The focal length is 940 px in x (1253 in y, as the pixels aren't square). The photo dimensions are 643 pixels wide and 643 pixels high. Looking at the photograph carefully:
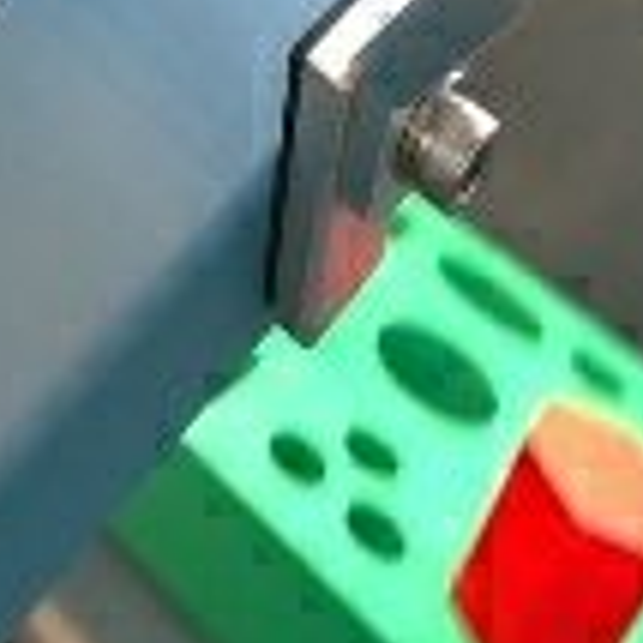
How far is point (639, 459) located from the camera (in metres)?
0.298

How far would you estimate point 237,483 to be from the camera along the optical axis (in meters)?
0.302

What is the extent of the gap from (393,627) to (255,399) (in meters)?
0.079

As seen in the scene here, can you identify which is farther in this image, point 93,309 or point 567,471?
point 567,471

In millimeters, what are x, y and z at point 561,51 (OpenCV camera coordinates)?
(134, -116, 572)

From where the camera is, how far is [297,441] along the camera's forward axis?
334 mm

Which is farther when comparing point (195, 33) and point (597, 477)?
point (597, 477)

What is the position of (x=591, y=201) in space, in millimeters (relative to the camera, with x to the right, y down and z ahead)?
(150, -51, 569)

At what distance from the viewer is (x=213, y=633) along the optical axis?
1.050 ft

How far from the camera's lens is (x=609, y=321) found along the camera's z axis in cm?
56.8

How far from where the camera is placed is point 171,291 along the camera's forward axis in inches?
4.30

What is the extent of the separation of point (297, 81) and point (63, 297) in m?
0.033

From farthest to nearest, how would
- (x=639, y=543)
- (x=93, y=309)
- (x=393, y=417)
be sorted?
(x=393, y=417)
(x=639, y=543)
(x=93, y=309)

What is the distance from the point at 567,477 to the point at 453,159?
18.2 centimetres

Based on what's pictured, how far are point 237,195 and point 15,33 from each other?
0.118ft

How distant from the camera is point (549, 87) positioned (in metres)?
0.575

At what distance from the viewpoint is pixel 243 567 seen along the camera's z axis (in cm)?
30.6

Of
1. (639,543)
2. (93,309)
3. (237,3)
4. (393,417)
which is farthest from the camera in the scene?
(393,417)

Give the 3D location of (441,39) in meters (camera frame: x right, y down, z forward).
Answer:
(0.013, -0.024, 0.111)

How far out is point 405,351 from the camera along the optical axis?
0.420m

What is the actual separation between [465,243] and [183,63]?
0.375 meters

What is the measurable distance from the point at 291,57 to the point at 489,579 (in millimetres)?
208

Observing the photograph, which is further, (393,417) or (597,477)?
(393,417)
